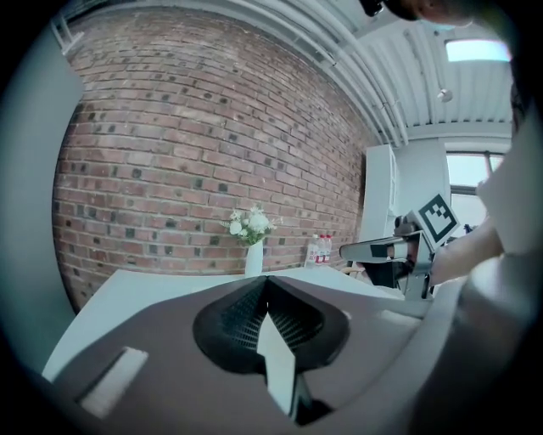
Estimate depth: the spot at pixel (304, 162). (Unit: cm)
74.9 centimeters
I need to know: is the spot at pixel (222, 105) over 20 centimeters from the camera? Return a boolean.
true
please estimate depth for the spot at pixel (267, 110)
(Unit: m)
0.585 meters
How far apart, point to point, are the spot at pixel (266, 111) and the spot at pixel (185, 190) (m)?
0.581 meters
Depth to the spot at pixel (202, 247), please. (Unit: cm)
51.3 centimeters
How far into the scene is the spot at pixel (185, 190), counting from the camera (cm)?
45.7 centimeters
